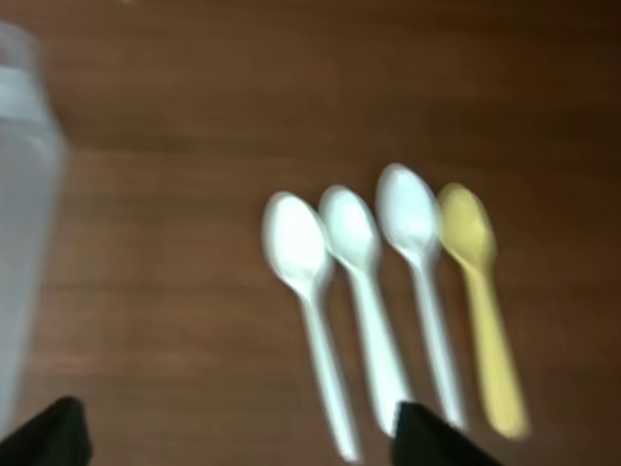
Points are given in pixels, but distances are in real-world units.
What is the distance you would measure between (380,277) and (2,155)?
26.9 centimetres

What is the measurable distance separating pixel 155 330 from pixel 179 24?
230 millimetres

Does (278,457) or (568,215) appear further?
(568,215)

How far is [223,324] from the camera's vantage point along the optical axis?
32.2 centimetres

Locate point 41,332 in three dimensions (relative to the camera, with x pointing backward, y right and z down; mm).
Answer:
(-299, -167, 62)

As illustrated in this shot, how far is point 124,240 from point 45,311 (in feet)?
0.219

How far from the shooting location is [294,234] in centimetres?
33.5

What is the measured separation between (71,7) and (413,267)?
316mm

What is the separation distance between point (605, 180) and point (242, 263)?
0.273m

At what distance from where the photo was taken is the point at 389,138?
38.2 centimetres

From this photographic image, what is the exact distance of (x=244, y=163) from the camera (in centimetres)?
35.6

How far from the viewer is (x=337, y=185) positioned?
364 millimetres

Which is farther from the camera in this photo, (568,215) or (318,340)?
(568,215)

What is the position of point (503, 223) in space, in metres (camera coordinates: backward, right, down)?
(-0.378, 0.132, -0.007)

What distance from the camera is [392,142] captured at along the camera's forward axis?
38.1 centimetres

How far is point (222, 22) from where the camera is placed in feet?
1.266

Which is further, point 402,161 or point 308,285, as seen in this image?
point 402,161

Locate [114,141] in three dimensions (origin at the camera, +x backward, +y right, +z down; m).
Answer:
(-0.343, -0.137, -0.064)

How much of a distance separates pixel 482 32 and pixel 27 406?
1.391 ft

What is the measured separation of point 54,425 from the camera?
0.074 m

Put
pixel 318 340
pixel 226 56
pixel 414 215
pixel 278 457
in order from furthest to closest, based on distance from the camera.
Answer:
pixel 226 56, pixel 414 215, pixel 318 340, pixel 278 457

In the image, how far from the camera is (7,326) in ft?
0.970

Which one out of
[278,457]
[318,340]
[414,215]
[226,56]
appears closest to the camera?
[278,457]
